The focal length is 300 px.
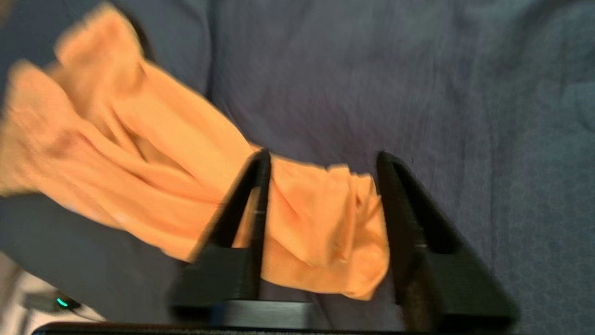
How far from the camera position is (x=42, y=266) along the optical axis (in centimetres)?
37.3

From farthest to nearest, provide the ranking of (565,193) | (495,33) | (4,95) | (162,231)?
(4,95) > (162,231) > (495,33) > (565,193)

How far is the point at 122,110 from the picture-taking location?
1.111 feet

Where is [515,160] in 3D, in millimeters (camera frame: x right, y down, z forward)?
(148, -5, 203)

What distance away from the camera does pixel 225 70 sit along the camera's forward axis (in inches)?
12.62

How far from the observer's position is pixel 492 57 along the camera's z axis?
8.88 inches

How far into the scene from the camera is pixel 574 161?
192 millimetres

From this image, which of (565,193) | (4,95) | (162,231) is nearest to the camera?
(565,193)

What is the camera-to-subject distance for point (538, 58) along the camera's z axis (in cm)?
21.3

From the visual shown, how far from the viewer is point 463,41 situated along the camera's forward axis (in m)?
0.238

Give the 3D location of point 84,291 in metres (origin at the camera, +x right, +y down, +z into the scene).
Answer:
(-0.247, 0.141, 0.336)

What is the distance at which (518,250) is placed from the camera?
0.626 ft

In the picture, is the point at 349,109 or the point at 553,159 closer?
the point at 553,159

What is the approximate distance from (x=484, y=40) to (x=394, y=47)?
2.67 inches

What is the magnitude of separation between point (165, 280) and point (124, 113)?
19.0 cm

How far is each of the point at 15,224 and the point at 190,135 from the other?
319mm

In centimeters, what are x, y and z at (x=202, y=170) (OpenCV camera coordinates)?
(-8.8, 0.2, 27.0)

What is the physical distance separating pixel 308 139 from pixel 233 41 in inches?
5.90

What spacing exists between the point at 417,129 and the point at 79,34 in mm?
473

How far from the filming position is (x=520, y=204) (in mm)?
196

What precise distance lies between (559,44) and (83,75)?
0.534m

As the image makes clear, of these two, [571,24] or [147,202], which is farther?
[147,202]

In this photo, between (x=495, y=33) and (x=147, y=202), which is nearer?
(x=495, y=33)
